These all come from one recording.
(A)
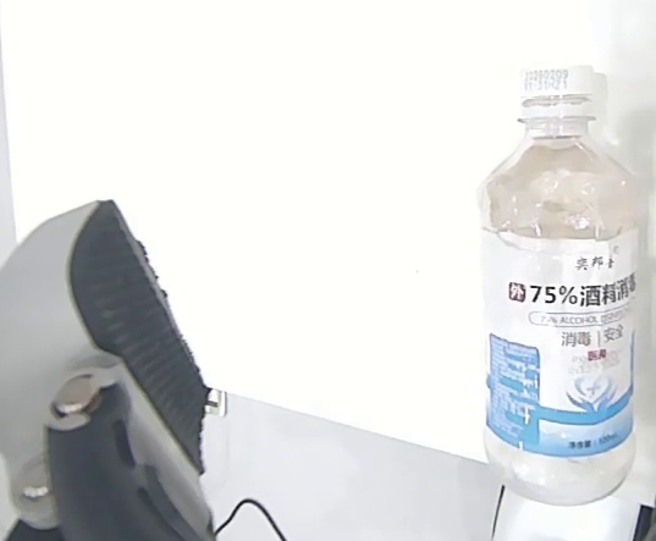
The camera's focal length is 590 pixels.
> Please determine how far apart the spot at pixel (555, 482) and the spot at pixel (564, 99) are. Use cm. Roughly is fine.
15 centimetres
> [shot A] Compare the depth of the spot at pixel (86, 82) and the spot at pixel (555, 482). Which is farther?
the spot at pixel (86, 82)
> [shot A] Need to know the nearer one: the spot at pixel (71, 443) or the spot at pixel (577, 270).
the spot at pixel (71, 443)
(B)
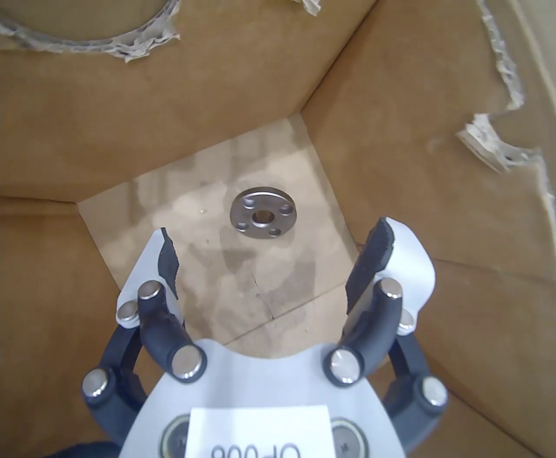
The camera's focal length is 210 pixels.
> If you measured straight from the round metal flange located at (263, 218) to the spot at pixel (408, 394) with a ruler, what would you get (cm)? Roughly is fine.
14 centimetres
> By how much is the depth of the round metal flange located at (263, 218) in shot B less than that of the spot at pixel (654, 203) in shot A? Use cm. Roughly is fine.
6 centimetres
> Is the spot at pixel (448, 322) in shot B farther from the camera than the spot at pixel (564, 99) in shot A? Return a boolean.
false
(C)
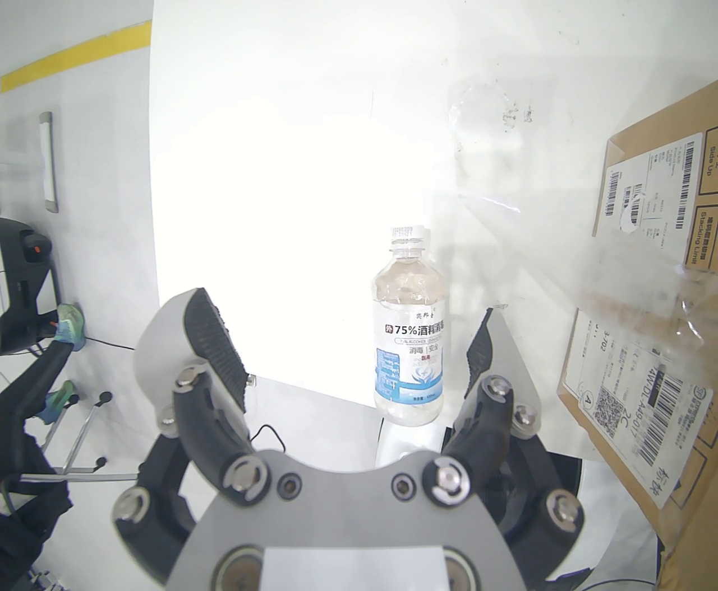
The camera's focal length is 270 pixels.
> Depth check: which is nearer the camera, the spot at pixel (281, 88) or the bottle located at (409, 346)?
the bottle located at (409, 346)
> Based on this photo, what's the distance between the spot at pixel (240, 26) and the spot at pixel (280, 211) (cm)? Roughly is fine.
20 centimetres
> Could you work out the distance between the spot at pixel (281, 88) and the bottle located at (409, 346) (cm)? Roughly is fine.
28 centimetres
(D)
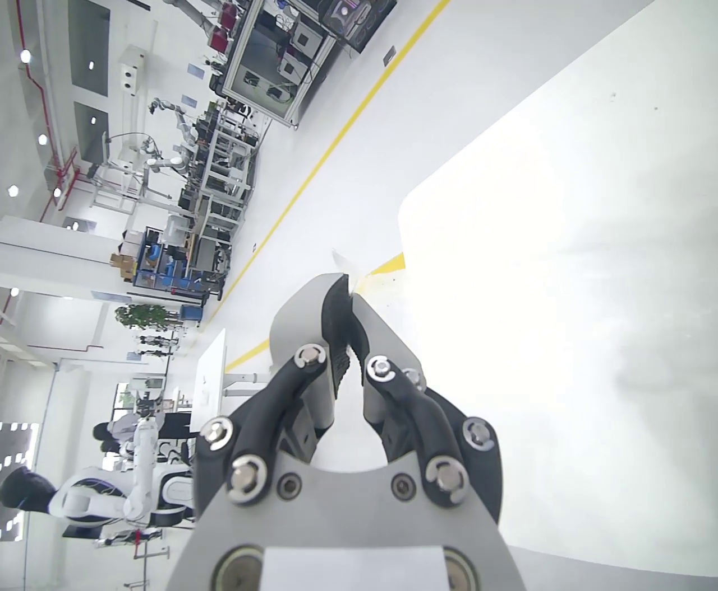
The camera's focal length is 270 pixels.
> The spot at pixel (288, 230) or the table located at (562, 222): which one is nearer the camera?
the table located at (562, 222)
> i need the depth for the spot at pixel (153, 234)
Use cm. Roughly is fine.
534 centimetres
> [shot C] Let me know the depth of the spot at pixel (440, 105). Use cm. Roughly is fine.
23 centimetres
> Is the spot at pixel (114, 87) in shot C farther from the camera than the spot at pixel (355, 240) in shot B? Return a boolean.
true
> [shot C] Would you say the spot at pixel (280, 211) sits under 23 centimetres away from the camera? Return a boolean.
false
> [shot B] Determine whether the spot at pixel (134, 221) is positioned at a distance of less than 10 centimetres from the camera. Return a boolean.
false
